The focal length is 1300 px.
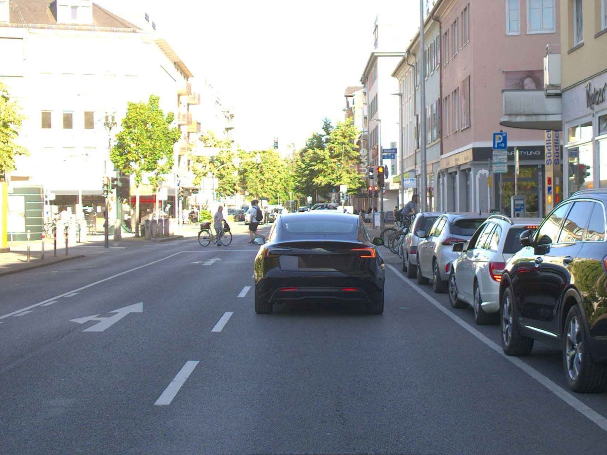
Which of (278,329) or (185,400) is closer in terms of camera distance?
(185,400)

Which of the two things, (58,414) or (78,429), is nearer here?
(78,429)

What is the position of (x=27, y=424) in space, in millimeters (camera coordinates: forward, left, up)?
(9162, 1939, -1371)

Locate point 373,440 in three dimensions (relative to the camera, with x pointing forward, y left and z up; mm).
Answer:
(8580, -464, -1399)

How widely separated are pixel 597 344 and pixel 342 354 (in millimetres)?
3806

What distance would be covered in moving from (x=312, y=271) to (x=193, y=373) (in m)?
5.64

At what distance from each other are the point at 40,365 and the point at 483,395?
4659 millimetres

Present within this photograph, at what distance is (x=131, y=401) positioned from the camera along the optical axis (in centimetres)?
1028

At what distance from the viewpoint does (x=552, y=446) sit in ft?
27.4

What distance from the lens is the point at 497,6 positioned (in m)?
52.5

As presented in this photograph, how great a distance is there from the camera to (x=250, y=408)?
392 inches

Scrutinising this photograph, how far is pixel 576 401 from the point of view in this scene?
1034cm

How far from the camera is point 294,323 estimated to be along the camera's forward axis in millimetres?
17507

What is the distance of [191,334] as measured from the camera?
15774 millimetres

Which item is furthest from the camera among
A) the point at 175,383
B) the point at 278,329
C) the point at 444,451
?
the point at 278,329

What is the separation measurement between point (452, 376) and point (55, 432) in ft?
14.2

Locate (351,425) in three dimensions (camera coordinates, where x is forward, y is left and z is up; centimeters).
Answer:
(917, -34, -139)

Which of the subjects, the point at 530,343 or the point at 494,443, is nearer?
the point at 494,443

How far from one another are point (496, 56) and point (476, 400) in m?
43.3

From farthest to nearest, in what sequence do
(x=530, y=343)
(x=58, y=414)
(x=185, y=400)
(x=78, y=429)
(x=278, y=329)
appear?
(x=278, y=329) → (x=530, y=343) → (x=185, y=400) → (x=58, y=414) → (x=78, y=429)

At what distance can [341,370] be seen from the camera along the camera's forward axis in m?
12.3

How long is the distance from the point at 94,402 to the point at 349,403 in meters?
2.00

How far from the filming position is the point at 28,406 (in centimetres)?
1014
